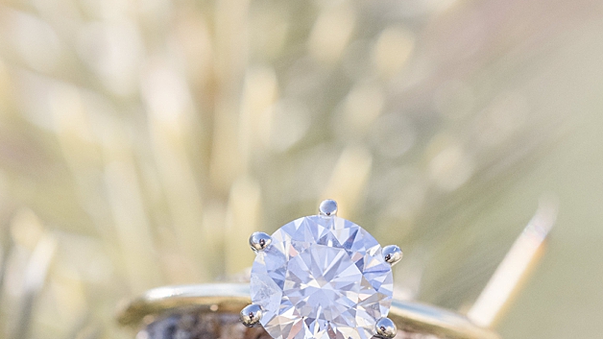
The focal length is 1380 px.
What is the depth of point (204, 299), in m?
0.069
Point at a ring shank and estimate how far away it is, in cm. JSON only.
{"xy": [239, 300], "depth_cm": 6.9}
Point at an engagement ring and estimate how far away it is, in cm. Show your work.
Position in the image: (320, 293)
Edge pixels: (130, 302), (495, 333)
Size in pixels = √((495 − 130)² + (333 − 302)²) = 366 px
True size ≈ 1.8 cm
Depth = focal length × true size ÷ size in pixels = 1380 × 1.8 ÷ 366 = 6.8 cm
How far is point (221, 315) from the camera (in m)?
0.070
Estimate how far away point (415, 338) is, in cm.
7.0
